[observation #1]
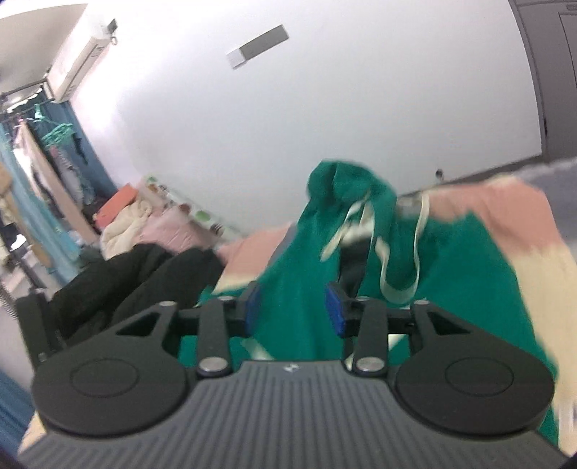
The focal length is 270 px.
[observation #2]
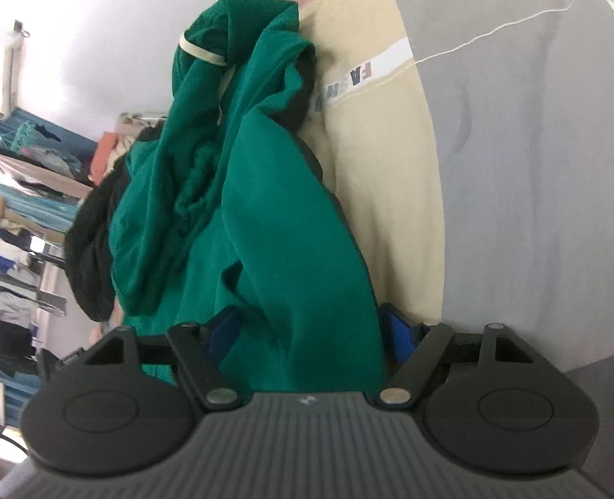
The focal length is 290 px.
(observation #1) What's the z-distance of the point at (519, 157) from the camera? About 1.100 meters
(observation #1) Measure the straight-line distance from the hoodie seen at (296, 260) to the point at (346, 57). About 1.130 meters
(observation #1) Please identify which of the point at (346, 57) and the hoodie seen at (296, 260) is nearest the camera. The hoodie seen at (296, 260)
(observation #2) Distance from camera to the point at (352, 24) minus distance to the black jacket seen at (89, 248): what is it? About -0.468 meters
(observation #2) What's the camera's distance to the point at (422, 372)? About 0.067 meters
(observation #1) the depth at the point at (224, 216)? About 1.871 meters
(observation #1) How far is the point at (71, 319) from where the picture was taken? About 0.513 meters
